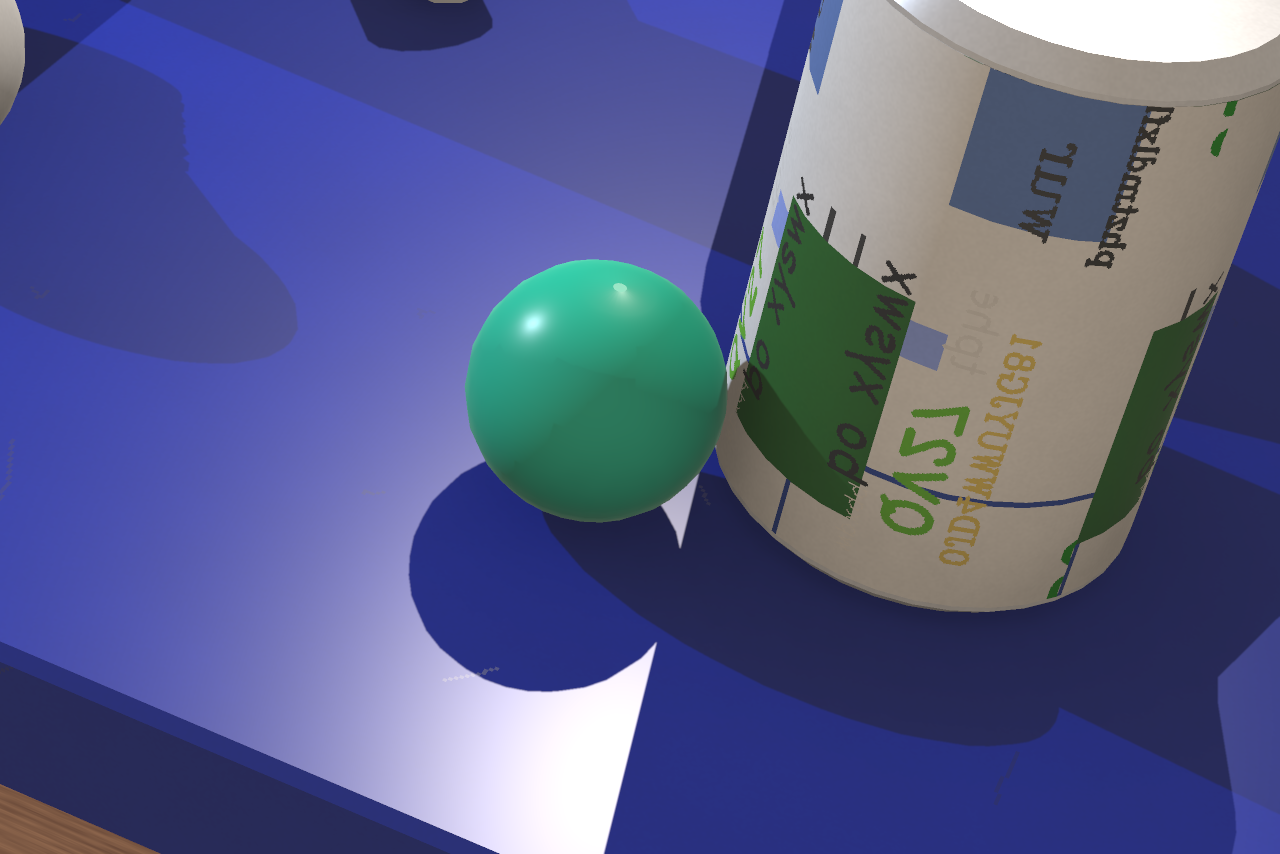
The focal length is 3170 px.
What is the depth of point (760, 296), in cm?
51.5
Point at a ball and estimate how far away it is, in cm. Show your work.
Position in the image: (596, 390)
Edge pixels: (504, 483), (688, 298)
Size in pixels = sqrt((688 - 504)^2 + (483 - 298)^2) = 261 px
Actual size: about 4.2 cm
Depth = focal length * actual size / size in pixels = 3170 * 4.2 / 261 = 51.0 cm
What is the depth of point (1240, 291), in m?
0.612
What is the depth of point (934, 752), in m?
0.499
